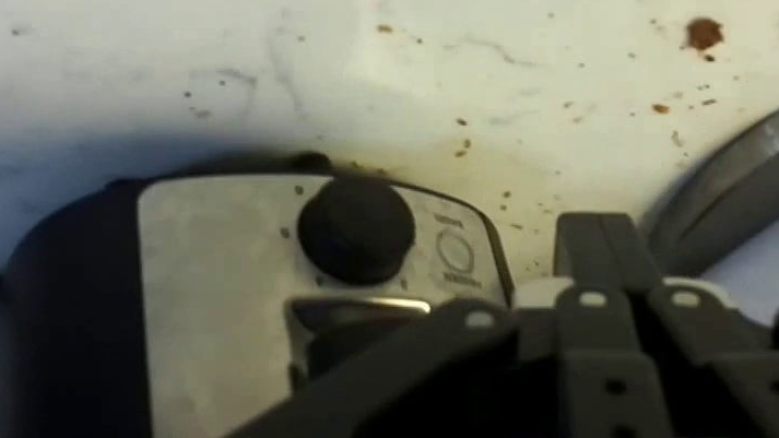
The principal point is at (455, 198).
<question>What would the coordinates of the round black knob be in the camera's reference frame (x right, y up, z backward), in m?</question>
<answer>(-0.024, -0.008, -0.195)</answer>
